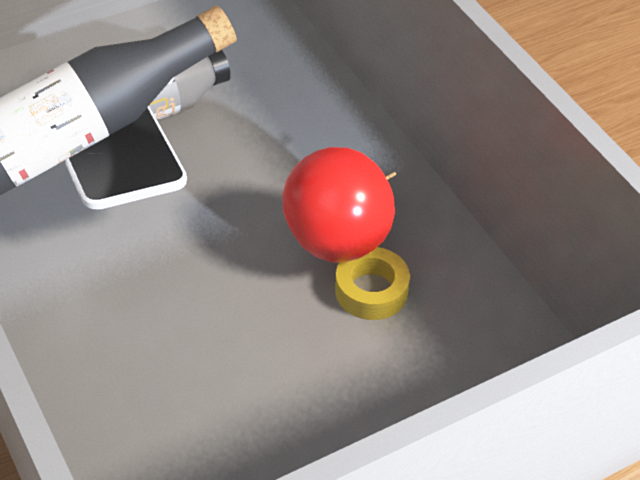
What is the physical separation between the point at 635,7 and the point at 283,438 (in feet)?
1.84

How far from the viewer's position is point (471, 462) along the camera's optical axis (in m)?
0.68

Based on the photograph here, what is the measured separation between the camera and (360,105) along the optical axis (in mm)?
1031

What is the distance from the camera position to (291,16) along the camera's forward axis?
3.625 ft

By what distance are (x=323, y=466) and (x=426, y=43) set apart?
0.41 meters

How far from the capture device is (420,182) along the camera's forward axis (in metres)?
0.97

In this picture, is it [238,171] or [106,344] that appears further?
[238,171]

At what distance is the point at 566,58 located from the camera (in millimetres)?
1080

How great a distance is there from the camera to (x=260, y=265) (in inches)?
36.01

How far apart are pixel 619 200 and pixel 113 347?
1.183 ft

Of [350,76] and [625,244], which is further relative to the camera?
[350,76]

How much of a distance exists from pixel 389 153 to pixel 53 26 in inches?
12.75

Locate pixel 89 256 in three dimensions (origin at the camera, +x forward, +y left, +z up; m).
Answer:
(0.917, 0.172, -0.012)

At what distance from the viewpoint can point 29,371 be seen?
848 mm

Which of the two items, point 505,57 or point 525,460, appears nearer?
point 525,460

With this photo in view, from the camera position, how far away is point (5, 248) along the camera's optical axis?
3.019 feet

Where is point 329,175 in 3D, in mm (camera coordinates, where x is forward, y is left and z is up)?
(843, -7, 44)
